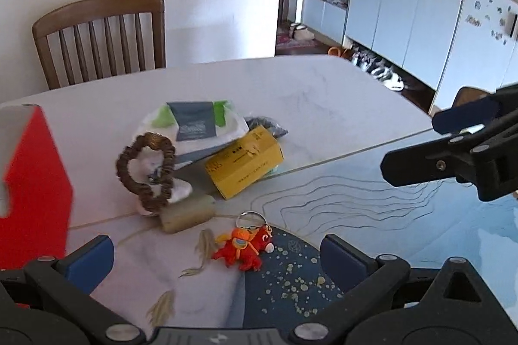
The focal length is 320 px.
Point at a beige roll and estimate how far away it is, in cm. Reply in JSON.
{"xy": [187, 216], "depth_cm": 28.0}
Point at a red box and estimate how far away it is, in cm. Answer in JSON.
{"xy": [28, 193], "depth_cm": 20.4}
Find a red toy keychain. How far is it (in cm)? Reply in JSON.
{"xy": [243, 248], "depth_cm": 25.4}
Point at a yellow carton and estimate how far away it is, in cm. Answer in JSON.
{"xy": [243, 163], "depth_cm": 29.7}
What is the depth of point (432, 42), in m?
1.648
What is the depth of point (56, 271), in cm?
8.9
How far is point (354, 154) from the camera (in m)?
0.369
